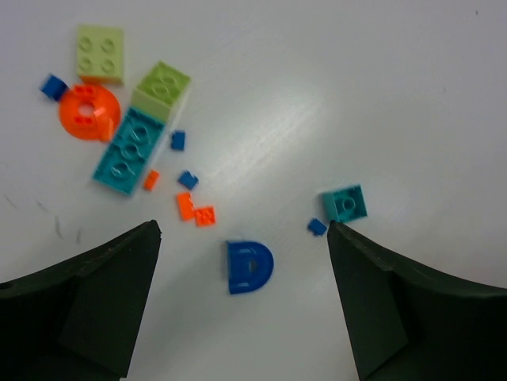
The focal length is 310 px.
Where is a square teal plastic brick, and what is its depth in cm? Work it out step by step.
Location: (344, 204)
Edges: (325, 209), (363, 201)
Size in the image = √((363 − 325)² + (209 − 201)²) = 39 px
Physical size ≈ 3.7 cm
Distance = focal length × physical size ÷ size in the image = 310 × 3.7 ÷ 39 = 29.4 cm
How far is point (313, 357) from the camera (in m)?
0.297
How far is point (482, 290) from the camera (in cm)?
6.2
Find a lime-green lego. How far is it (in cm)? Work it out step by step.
Location: (99, 65)
Edges: (99, 81), (100, 26)
Size in the image = √((100 − 99)² + (81 − 26)²) = 55 px
Physical size ≈ 4.5 cm
Distance = focal length × physical size ÷ size in the image = 310 × 4.5 ÷ 55 = 25.4 cm
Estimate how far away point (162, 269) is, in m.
0.266
